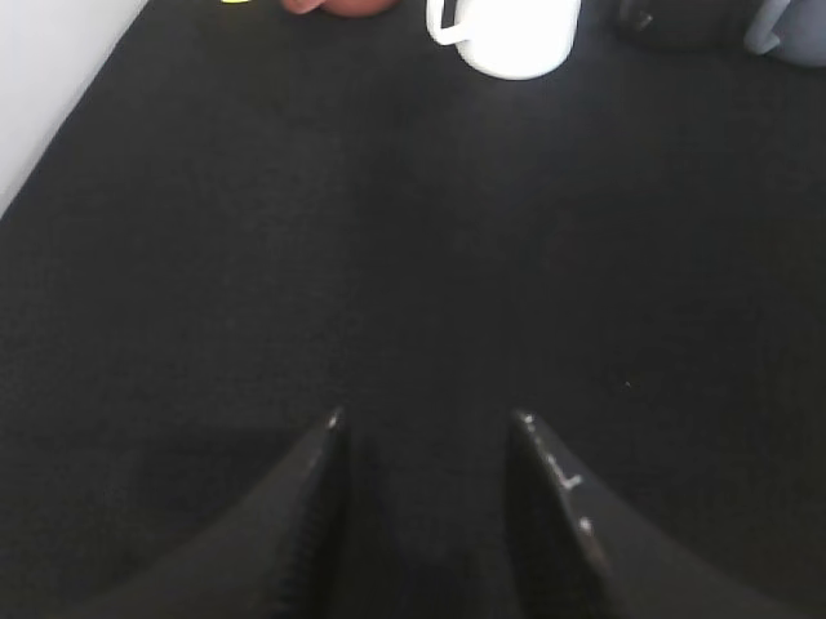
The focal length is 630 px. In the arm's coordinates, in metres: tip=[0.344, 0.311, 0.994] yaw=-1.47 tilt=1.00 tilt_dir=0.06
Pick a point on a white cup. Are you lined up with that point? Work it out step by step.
White cup: at (515, 32)
Going straight down, the gripper lands at: (397, 601)
Offset right in the image ≈ 0.071 m
Offset up in the image ≈ 0.340 m
Image right, in the arm's axes = (cos(yaw), sin(yaw)) = (cos(-1.47), sin(-1.47)) = (0.101, -0.995)
Image up, in the arm's axes = (-sin(yaw), cos(yaw)) = (0.995, 0.101)
Move = offset right · image right + offset up · image up = 0.071 · (0.101, -0.995) + 0.340 · (0.995, 0.101) = (0.345, -0.036) m
Target = tip + move = (0.344, 0.311) + (0.345, -0.036) = (0.689, 0.275) m
Length of the move = √(0.345² + (-0.036)²) = 0.347 m
Lined up (within 0.02 m)? 0.347 ≥ 0.02, so no
